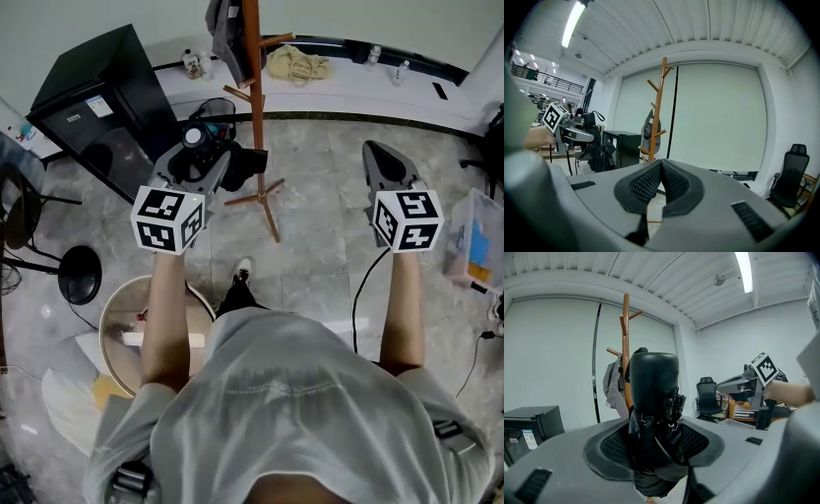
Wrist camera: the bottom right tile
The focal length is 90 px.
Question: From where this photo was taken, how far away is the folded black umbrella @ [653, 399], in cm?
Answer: 8.9 centimetres.

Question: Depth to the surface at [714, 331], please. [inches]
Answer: 81.4 inches.

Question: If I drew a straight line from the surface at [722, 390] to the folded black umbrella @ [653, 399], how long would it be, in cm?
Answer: 26.4 centimetres.

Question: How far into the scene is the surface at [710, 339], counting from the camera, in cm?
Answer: 217.5 centimetres.

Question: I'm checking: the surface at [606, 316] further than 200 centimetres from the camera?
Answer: No.

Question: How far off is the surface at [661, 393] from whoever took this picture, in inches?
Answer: 3.5 inches.

